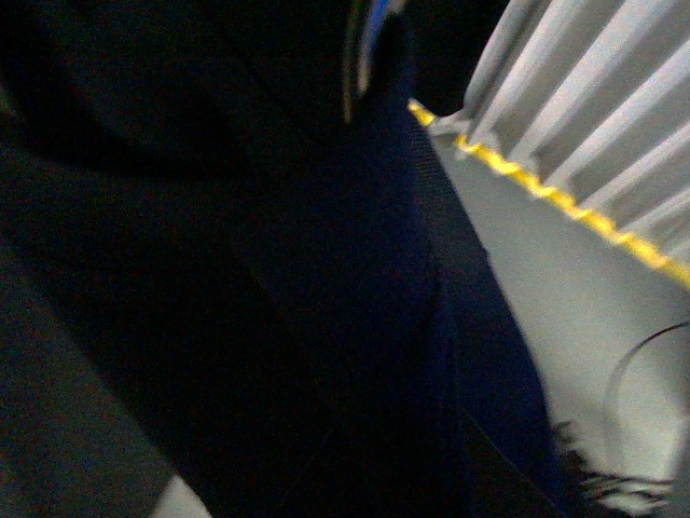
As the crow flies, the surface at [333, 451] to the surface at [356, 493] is 0.7 cm.
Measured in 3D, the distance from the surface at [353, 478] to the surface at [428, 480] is 1.2 cm.
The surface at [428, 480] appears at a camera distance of 6.3 cm.
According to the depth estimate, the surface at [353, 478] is 5.9 cm from the camera.
